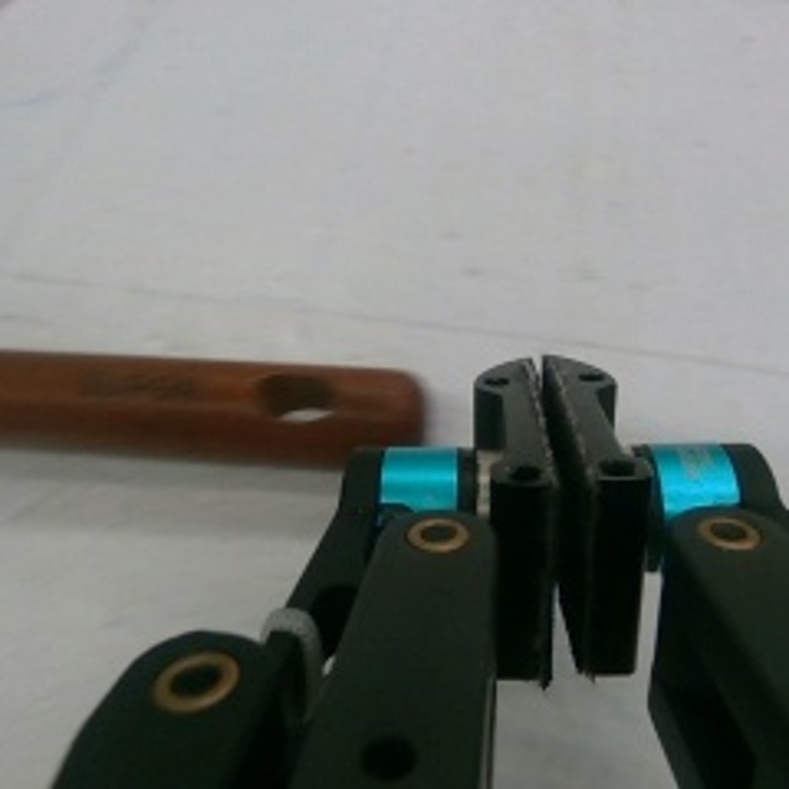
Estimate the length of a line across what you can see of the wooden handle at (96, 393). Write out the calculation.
Physical span ≈ 1.7 cm
Endpoints: (93, 449), (98, 357)
Span in the image = √((98 − 93)² + (449 − 357)²) = 92 px
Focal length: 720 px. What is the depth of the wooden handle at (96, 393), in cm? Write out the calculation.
Depth = focal length × physical span ÷ span in the image = 720 × 1.7 ÷ 92 = 13.3 cm
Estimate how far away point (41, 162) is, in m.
0.177
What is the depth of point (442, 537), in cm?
6.8
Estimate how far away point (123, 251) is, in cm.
16.2
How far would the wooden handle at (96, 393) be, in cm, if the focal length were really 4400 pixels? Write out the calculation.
Depth = focal length × physical span ÷ span in the image = 4400 × 1.7 ÷ 92 = 81.3 cm
